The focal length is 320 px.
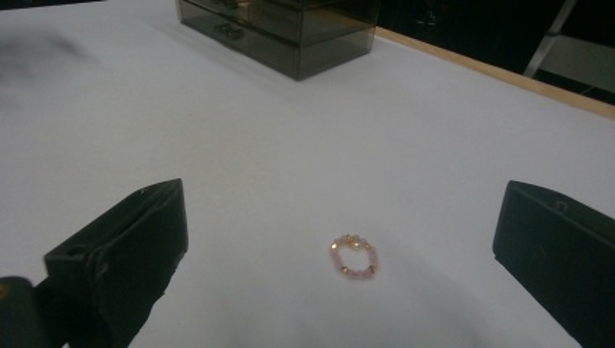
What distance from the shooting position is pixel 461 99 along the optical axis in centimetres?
32.3

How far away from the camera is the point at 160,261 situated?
2.82 inches

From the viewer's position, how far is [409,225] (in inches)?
7.63

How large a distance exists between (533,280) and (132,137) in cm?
25.6

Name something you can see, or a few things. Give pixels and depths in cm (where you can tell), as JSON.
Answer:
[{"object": "small pink beaded ring", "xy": [353, 255]}, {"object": "drawer box", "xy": [287, 29], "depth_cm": 30.2}]

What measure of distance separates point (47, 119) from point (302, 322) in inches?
10.10

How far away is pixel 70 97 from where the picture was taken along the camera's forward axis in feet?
0.91

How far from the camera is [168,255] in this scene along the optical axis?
75 mm

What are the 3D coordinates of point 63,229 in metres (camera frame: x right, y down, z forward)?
(-0.136, 0.031, 0.175)

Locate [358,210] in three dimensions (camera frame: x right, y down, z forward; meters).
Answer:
(0.033, 0.024, 0.200)

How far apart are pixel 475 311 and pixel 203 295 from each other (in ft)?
0.44

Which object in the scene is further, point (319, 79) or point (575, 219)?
point (319, 79)

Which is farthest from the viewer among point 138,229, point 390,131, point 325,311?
point 390,131

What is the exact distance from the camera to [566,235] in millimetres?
66

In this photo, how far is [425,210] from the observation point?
20.4cm

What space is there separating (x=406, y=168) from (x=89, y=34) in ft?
1.34

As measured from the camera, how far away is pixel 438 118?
293mm

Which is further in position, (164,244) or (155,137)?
(155,137)
